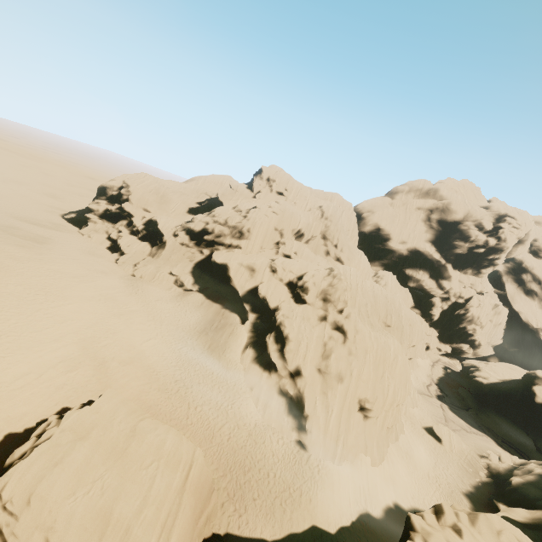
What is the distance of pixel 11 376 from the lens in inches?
675

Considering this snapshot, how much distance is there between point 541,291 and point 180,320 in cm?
9098

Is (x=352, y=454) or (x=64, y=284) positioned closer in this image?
(x=352, y=454)

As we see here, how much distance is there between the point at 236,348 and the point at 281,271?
46.4ft

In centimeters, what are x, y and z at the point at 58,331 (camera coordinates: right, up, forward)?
(-1763, -498, 2263)

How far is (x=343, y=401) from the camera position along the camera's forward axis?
25579mm

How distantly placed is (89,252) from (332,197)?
5402 cm

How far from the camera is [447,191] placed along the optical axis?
247 feet

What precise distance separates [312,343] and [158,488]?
64.5 ft

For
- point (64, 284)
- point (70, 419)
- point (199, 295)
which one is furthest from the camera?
point (199, 295)

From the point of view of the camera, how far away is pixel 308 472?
2124 cm

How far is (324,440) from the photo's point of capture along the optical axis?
919 inches

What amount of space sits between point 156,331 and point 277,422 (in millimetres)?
16863

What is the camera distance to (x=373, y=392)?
2711cm

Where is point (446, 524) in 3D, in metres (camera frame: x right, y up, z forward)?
(6.97, -10.03, 10.79)

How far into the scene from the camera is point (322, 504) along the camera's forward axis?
1964 cm

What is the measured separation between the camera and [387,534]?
20.3m

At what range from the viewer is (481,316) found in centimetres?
6324

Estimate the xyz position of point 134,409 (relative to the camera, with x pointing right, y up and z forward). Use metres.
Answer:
(-7.89, -7.99, 15.75)

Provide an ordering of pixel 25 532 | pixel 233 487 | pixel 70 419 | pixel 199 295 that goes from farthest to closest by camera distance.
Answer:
pixel 199 295 → pixel 233 487 → pixel 70 419 → pixel 25 532

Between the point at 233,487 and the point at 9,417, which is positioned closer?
the point at 9,417

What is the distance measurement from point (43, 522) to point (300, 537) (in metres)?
15.0

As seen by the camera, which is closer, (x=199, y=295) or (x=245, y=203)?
(x=199, y=295)
